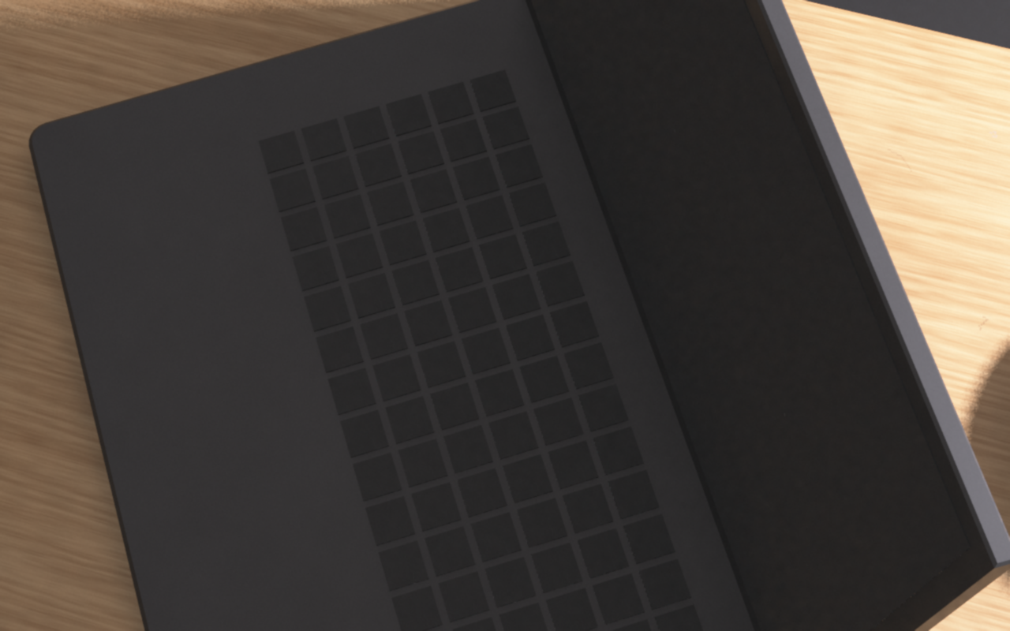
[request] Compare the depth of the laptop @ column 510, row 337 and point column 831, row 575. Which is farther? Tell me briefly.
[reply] The laptop @ column 510, row 337 is further away.
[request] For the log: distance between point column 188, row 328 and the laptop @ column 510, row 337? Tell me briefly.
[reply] 0.133 metres
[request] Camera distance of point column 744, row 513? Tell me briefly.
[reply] I'd estimate 0.699 metres.
